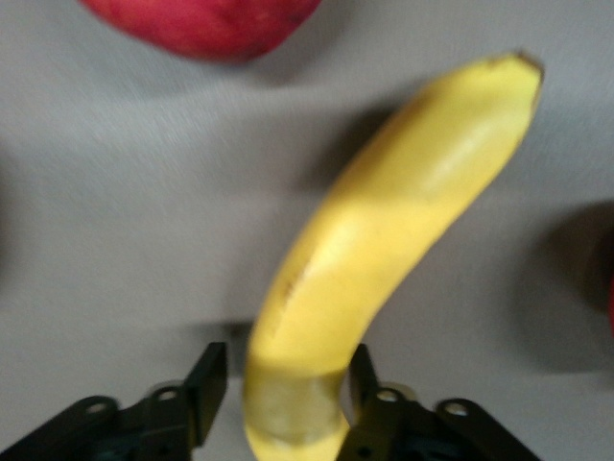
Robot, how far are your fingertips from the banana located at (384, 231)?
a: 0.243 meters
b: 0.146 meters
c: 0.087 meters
c
